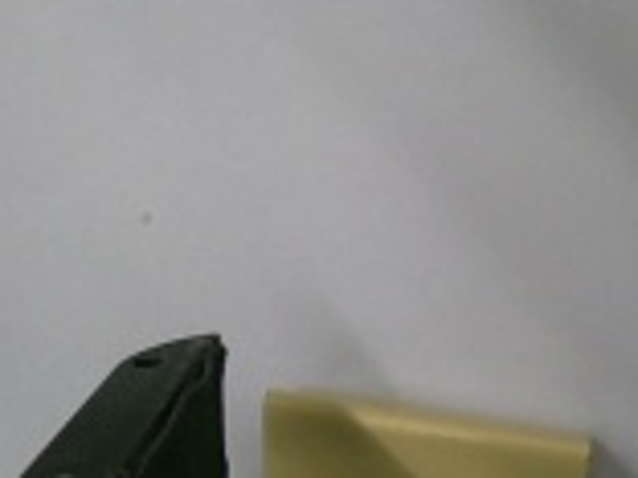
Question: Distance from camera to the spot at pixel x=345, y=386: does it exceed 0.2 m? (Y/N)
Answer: N

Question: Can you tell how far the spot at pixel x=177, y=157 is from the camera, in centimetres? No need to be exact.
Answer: approximately 16 cm

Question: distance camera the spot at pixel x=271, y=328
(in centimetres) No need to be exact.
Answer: approximately 14 cm

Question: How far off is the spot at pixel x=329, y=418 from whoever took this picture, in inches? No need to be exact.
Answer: approximately 5 in

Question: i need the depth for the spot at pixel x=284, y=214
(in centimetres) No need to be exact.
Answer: approximately 15 cm

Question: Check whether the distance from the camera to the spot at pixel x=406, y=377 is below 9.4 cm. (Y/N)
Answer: N

